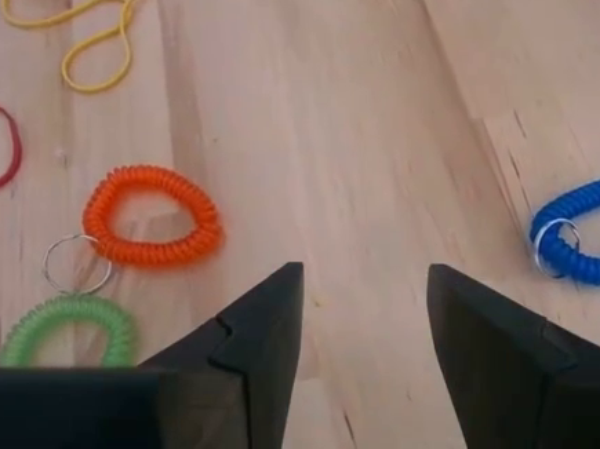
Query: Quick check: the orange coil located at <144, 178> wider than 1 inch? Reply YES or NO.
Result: YES
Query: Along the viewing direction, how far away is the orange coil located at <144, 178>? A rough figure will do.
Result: Around 8 inches.
